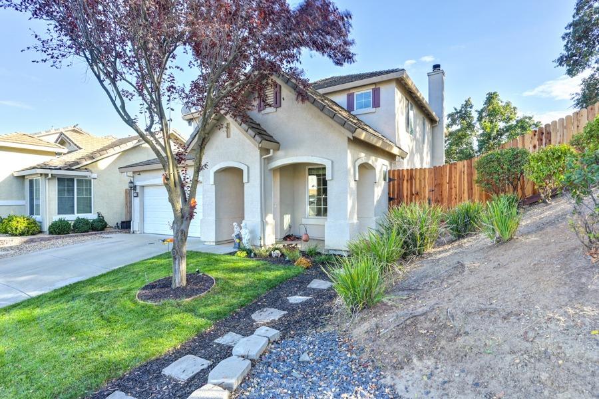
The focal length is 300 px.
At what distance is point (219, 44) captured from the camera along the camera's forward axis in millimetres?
5719

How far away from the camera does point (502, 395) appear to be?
7.74ft

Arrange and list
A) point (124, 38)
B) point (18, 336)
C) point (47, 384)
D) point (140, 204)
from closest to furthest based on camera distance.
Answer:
1. point (47, 384)
2. point (18, 336)
3. point (124, 38)
4. point (140, 204)

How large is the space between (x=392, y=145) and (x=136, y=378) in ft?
30.2

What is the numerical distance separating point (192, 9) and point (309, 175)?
6471mm

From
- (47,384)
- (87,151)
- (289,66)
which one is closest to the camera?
(47,384)

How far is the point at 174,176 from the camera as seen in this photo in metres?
5.77

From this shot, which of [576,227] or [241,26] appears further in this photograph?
[241,26]

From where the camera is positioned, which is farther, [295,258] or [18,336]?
[295,258]

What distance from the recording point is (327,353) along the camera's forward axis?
3402mm

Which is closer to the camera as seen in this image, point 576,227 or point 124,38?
point 576,227

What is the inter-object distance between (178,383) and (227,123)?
812 centimetres

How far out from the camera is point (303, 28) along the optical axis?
6.34 meters

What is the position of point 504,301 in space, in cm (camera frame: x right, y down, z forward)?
(221, 110, 321)

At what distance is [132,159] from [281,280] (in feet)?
51.6

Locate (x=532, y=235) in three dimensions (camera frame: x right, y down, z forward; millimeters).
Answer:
(3734, 582, 4793)

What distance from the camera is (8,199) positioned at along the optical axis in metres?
16.5

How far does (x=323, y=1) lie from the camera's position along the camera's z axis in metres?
6.45

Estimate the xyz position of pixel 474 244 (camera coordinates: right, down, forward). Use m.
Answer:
(3.34, 0.86, 5.71)

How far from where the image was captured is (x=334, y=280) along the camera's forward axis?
4766 mm

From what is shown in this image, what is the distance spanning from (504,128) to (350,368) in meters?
23.2

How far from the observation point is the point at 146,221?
14.3 m

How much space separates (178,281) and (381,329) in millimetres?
4054
